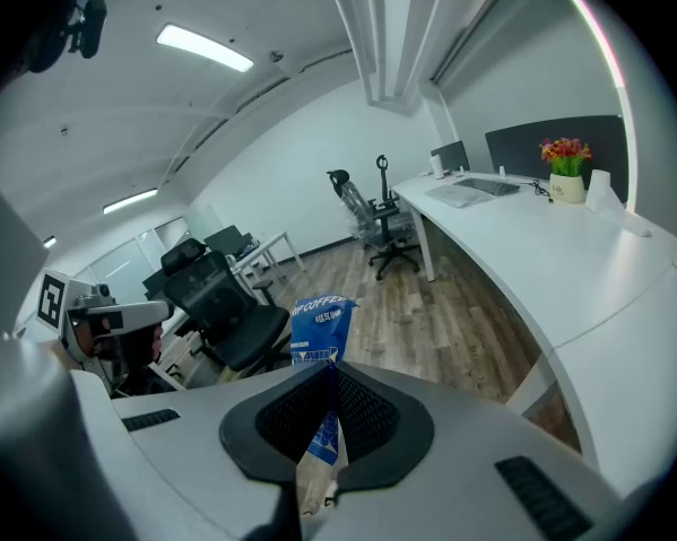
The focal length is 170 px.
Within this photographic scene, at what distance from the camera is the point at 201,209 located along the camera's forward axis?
3320mm

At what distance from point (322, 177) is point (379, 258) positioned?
172.6cm

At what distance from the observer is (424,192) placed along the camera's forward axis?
3.149 feet

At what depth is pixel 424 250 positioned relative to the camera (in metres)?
1.270

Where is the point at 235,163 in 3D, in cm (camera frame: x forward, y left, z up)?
(272.2, 197.5, 211.3)

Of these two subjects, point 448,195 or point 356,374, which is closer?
point 356,374

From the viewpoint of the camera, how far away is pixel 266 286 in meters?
1.047

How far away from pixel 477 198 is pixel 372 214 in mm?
1326

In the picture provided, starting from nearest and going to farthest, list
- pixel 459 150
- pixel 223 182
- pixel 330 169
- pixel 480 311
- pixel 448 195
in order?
pixel 448 195 → pixel 480 311 → pixel 459 150 → pixel 330 169 → pixel 223 182

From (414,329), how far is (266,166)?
10.933ft

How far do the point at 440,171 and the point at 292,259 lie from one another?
10.318 ft

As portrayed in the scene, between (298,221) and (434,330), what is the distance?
2.850 meters

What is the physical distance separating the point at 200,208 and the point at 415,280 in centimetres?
468.3

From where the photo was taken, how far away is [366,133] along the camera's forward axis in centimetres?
220.4

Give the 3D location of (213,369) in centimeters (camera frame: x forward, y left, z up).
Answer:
(143.3, 136.7, -107.8)

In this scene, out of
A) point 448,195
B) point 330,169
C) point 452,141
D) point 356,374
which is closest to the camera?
point 356,374

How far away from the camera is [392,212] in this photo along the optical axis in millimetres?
1349

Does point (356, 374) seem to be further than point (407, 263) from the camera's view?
No

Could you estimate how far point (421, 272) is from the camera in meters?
1.543

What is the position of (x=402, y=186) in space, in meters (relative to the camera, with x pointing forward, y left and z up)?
(1.546, -0.633, 0.824)

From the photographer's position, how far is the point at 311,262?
10.207 feet

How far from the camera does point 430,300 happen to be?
47.36 inches

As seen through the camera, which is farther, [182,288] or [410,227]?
[410,227]
